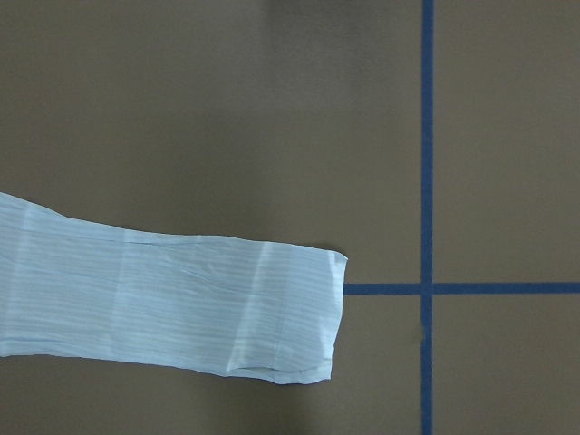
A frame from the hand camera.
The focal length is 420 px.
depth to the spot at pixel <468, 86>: 363 mm
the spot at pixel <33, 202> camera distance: 380 mm
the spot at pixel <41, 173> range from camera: 379 mm
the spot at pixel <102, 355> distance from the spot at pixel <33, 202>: 152 mm
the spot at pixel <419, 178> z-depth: 365 mm
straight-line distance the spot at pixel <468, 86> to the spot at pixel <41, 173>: 388 mm
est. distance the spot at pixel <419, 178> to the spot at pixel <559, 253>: 137 mm
